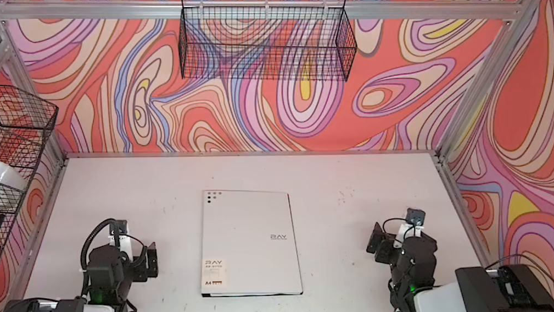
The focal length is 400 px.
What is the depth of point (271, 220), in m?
1.070
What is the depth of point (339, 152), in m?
1.312
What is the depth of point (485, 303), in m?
0.512
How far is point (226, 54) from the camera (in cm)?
104.4
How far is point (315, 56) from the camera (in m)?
1.050
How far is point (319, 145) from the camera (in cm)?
126.6
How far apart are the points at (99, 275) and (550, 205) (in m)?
0.931
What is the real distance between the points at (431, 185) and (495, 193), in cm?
17.5
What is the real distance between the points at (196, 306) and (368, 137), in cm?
74.1
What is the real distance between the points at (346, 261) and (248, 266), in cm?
24.4
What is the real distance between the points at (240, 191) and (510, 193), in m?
0.671
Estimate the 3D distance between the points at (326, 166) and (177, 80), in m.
0.510
